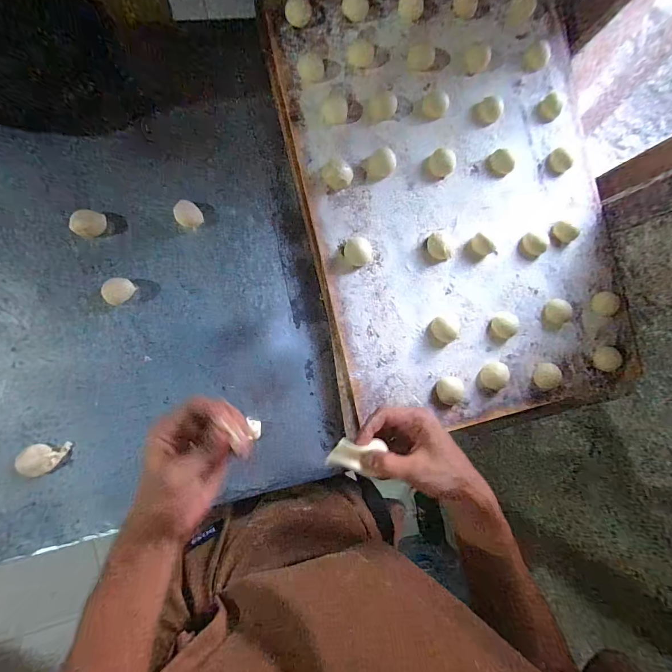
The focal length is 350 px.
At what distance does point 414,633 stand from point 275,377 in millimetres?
296

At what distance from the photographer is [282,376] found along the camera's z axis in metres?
0.462

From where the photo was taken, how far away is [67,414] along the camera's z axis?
40.6 cm

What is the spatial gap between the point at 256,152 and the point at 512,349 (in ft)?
1.466

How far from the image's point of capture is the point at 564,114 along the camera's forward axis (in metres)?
0.550

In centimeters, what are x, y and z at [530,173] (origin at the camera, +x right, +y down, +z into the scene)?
(28.6, -23.9, 52.7)

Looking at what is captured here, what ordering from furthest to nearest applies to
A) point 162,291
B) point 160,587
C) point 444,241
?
point 444,241 > point 162,291 > point 160,587

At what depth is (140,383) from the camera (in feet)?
1.389

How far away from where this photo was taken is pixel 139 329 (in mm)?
429

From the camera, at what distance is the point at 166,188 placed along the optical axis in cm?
45.7

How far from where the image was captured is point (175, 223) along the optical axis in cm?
44.8

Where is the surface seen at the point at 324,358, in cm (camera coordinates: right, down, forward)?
(-1.6, 3.0, 47.4)

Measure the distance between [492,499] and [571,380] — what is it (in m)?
0.267

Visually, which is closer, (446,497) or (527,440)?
(446,497)

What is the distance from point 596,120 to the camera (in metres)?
0.637

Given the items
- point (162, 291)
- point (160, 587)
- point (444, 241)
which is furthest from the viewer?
point (444, 241)

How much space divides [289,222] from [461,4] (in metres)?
0.406

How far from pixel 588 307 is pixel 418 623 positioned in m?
0.479

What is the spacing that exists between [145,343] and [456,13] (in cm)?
62.9

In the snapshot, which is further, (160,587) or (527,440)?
(527,440)

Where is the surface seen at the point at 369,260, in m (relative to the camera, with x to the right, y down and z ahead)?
(0.045, -0.100, 0.467)

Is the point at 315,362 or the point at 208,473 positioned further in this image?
the point at 315,362

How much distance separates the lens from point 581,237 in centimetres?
52.7
